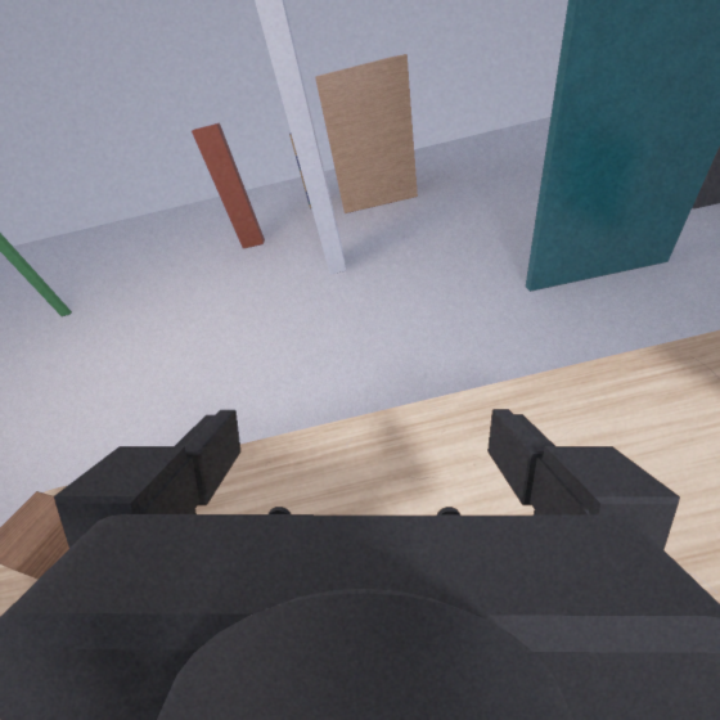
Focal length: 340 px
Which is farther away in this picture, the spot at pixel 516,376 or the cube at pixel 32,536?
Answer: The spot at pixel 516,376.
what is distance of the spot at pixel 334,347 to the camera
Answer: 1.44 m.
Give me the difference in range between the spot at pixel 192,340 and the spot at pixel 706,13, the first being farther.
Answer: 0.78 m.
Depth estimate for the spot at pixel 256,293, please.
Answer: 1.96 m.
distance camera the spot at pixel 292,278
Answer: 2.02 m.
The spot at pixel 206,302: less than 1 m from camera?
Answer: No.
